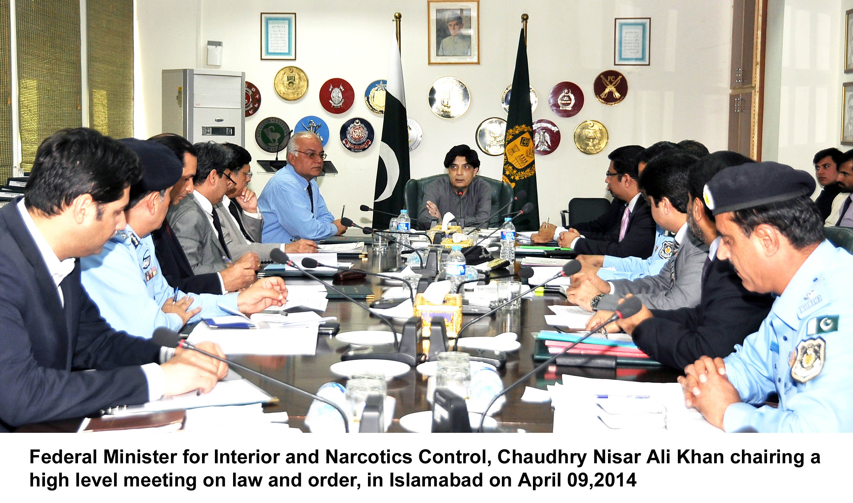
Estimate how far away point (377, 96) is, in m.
6.52
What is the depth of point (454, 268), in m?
2.80
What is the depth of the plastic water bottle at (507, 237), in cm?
369.1
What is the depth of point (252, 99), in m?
6.54
